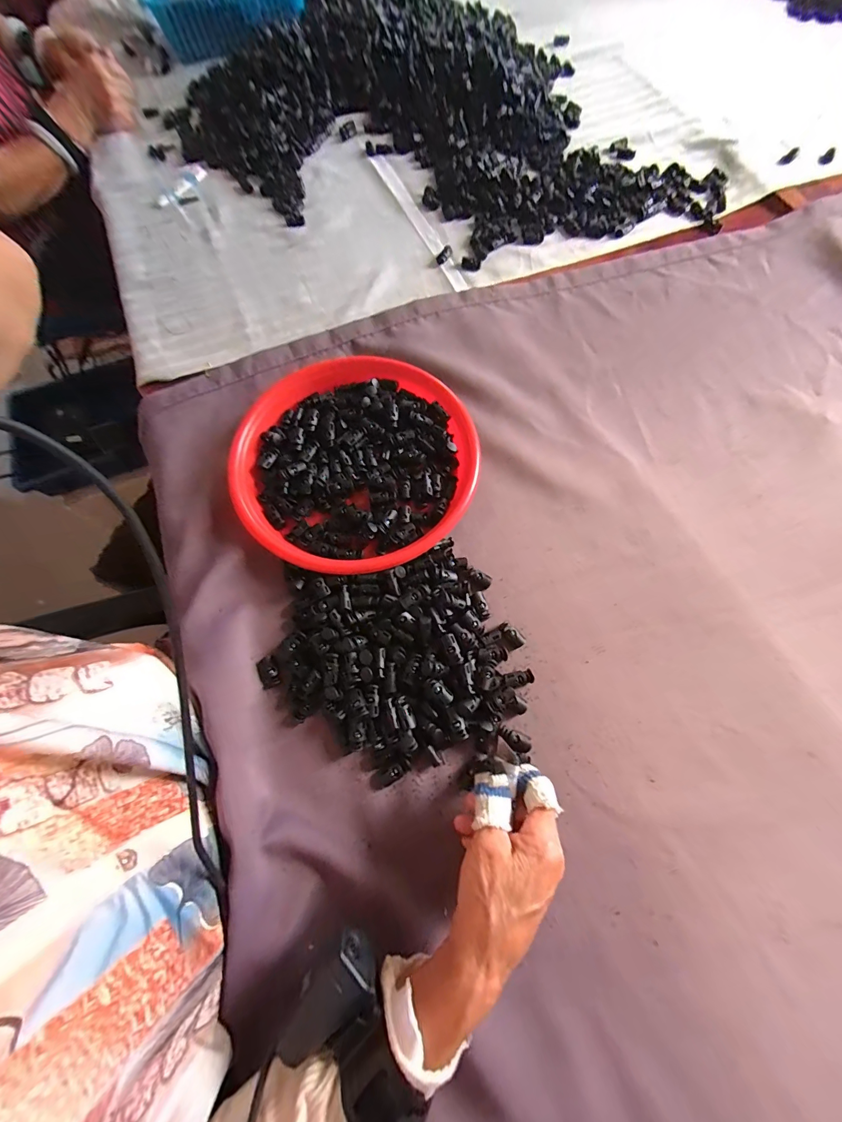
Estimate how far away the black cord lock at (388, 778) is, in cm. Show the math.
Edge pixels: (370, 783), (406, 771)
Real span ≈ 3.2 cm
Span in the image = √((406 - 370)² + (783 - 771)²) = 38 px
Focal length ≈ 390 px
Distance = focal length · real span / span in the image = 390 · 3.2 / 38 = 32.8 cm
